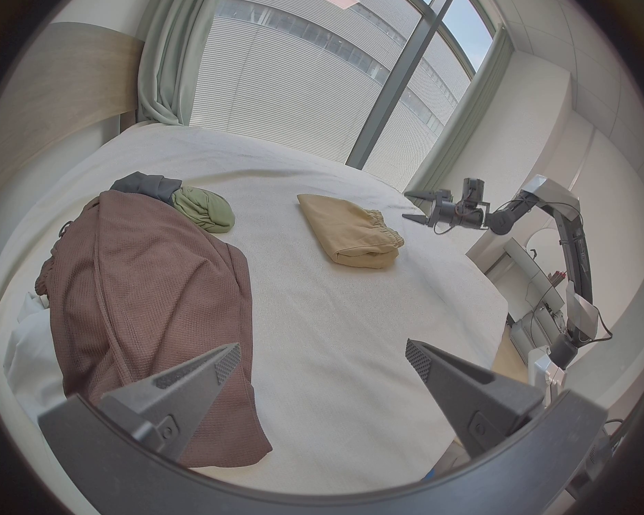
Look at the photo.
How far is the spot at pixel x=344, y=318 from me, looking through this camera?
28 cm.
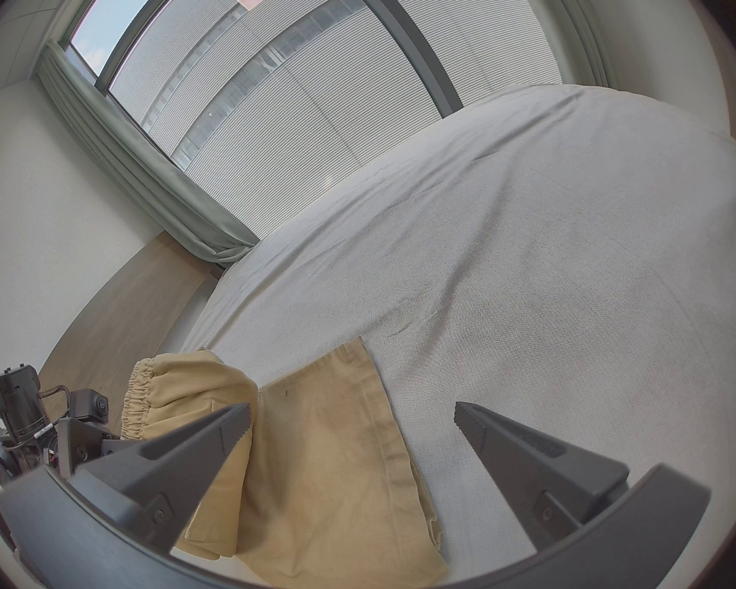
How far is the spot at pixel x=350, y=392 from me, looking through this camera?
23 cm.
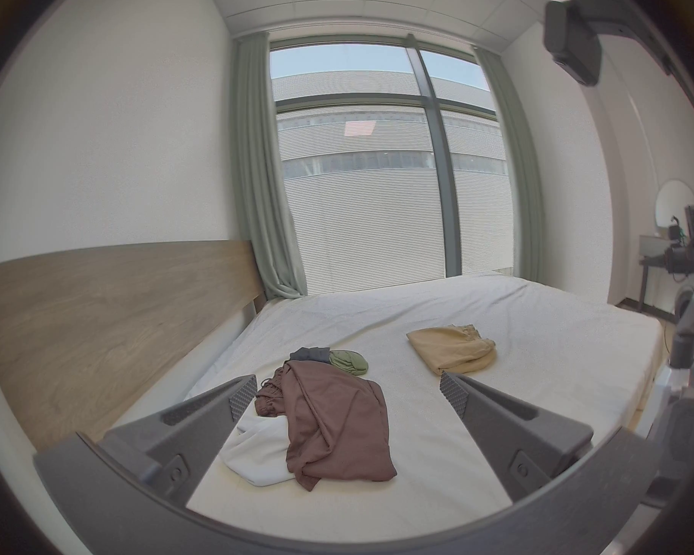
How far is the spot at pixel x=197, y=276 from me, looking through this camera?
69 cm.
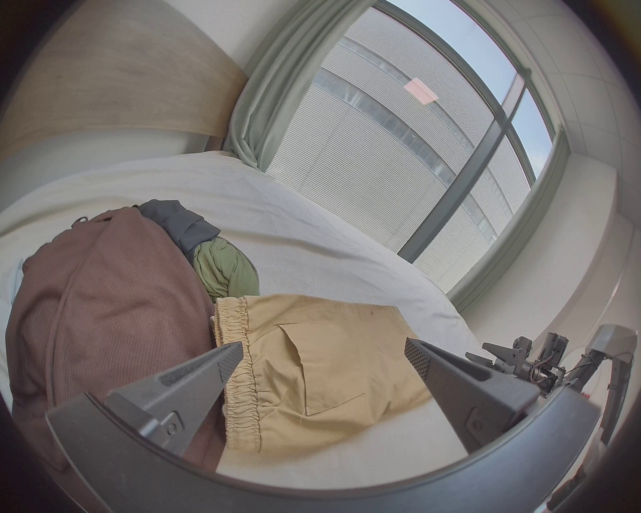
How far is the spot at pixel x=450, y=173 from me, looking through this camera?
113 cm.
